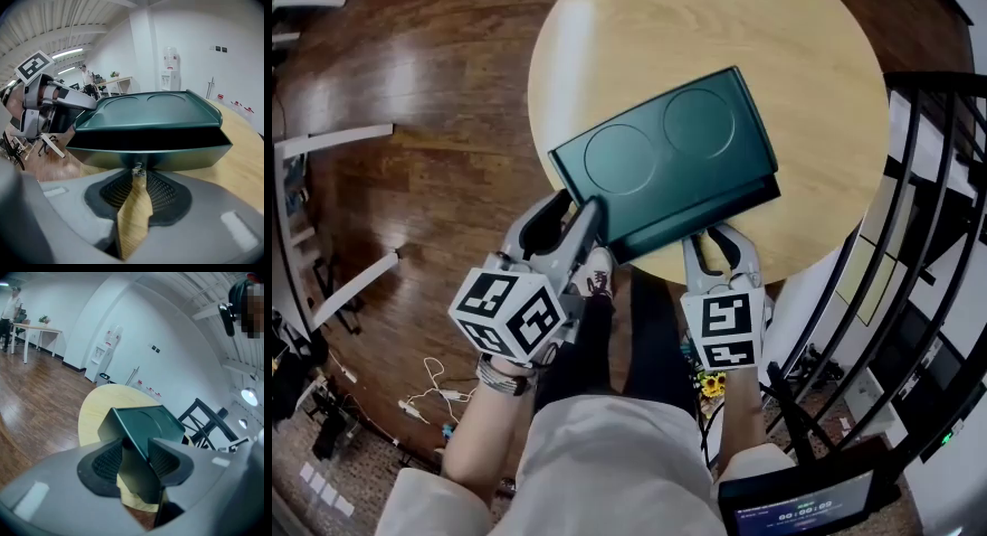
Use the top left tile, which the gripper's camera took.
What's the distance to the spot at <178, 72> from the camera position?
~1160 millimetres
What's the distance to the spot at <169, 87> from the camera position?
~1323 millimetres
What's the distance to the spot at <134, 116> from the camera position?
~115 millimetres
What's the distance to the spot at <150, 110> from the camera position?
~116 millimetres
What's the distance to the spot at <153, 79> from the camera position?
~1585 millimetres
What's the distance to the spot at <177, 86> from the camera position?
~1336 millimetres
